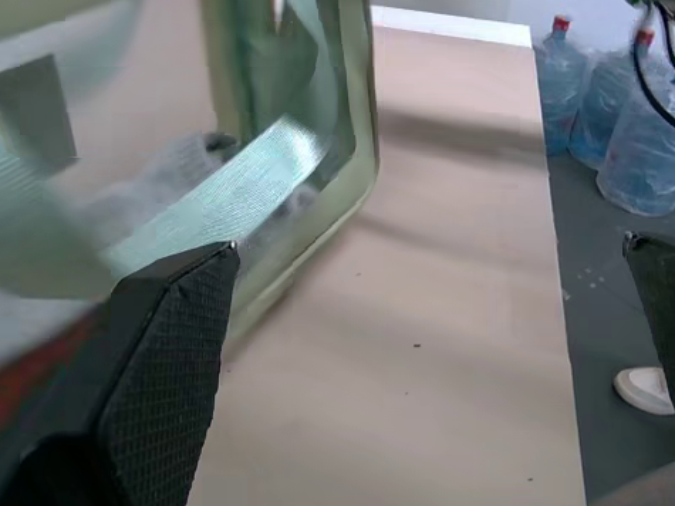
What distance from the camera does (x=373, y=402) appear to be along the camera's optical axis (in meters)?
0.22

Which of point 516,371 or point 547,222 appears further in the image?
point 547,222

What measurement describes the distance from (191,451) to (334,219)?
22.2 centimetres

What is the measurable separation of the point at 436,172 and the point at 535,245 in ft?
0.30

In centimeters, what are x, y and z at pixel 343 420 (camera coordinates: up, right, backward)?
(-6.3, 0.3, -21.5)

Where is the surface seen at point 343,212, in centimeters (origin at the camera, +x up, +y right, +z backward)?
(2.2, 0.4, -30.2)

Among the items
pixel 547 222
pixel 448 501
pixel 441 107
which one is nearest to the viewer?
pixel 448 501

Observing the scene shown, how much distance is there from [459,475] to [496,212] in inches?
7.07

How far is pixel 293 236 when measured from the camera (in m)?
0.27

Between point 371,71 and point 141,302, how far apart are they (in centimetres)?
24.0

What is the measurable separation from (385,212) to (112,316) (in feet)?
0.87

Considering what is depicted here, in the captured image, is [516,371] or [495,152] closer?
[516,371]

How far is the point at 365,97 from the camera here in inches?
11.49

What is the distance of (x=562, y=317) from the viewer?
0.860 ft

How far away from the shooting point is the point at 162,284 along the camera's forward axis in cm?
7.8

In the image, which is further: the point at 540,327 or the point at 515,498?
the point at 540,327

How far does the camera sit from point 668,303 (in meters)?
0.08

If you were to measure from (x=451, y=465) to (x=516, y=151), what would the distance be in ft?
0.86

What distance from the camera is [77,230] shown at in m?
0.14

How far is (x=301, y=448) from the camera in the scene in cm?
20.5

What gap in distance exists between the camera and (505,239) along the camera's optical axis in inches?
12.25

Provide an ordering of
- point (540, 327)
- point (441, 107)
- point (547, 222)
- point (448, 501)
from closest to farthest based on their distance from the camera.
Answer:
point (448, 501) < point (540, 327) < point (547, 222) < point (441, 107)

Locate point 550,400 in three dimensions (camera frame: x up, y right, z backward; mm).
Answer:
(-60, 86, -223)
